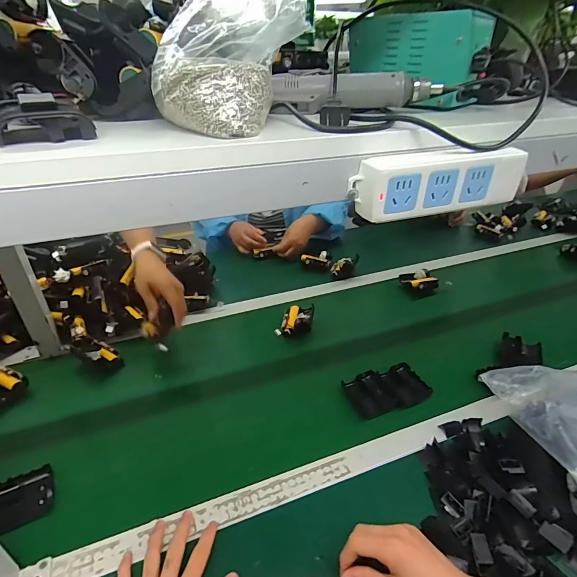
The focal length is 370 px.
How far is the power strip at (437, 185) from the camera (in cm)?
35.5
